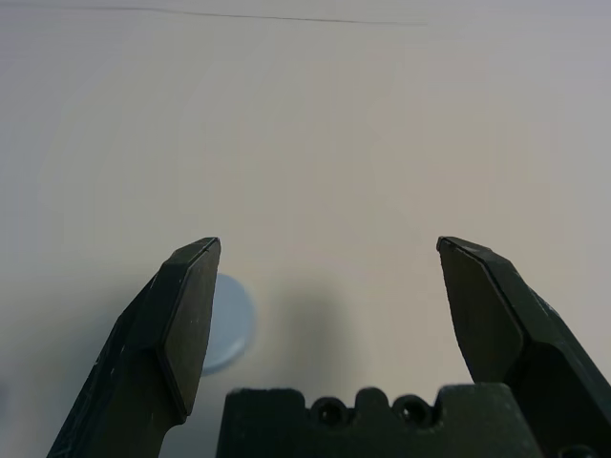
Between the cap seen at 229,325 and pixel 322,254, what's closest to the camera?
The cap seen at 229,325 is in front.
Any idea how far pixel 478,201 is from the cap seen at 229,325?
Approximately 17.7 centimeters.
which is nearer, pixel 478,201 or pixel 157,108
pixel 478,201
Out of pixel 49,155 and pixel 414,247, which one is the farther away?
I think pixel 49,155.
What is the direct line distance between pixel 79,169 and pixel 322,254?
~18.1 centimeters
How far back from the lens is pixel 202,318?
About 10.9 centimeters from the camera.
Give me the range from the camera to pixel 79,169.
Roughly 26.2 centimeters.
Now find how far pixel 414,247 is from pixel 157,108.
Roughly 22.8 centimeters in a straight line.
